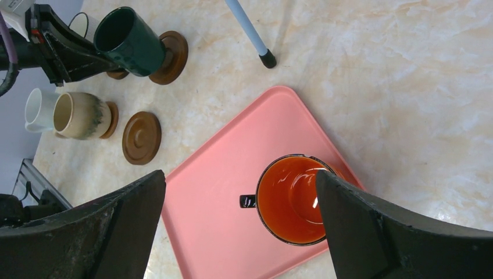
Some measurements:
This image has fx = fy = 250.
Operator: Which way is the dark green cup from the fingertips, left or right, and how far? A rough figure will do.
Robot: Around 180 millimetres to the left.
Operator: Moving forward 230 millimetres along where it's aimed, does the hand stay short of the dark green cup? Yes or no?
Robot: yes
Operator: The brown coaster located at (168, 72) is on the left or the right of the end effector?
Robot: It's left for the brown coaster located at (168, 72).
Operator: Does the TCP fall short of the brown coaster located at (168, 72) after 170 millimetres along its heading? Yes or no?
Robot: yes
